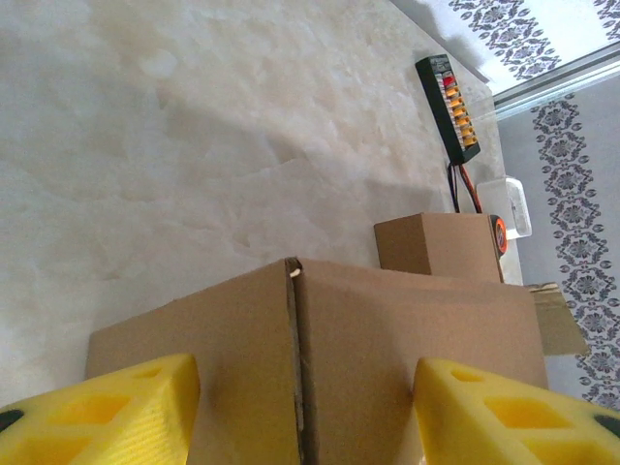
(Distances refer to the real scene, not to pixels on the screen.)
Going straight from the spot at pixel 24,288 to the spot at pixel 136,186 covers 0.075 m.
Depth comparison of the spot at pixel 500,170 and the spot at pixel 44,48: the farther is the spot at pixel 500,170.
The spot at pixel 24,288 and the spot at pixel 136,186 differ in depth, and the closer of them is the spot at pixel 24,288.
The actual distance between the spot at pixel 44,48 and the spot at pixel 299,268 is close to 0.202 m.
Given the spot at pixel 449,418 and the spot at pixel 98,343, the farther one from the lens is the spot at pixel 98,343.
